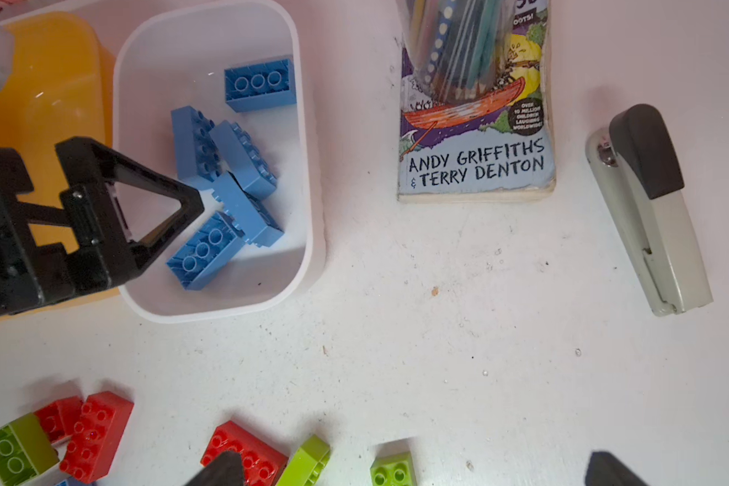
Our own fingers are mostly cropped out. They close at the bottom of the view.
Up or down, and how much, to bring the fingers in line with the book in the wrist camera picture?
1.0 inches up.

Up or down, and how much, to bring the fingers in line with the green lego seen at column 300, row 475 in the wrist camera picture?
7.2 inches down.

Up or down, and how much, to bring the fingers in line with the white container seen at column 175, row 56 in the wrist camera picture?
3.6 inches up.

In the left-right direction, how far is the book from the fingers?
Looks like 2.2 inches to the right.

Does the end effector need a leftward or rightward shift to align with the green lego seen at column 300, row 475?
For the green lego seen at column 300, row 475, it's left.

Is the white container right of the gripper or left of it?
From what I can see, left.

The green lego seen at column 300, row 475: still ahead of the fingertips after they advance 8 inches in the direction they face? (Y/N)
N

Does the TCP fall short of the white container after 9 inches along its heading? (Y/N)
Y

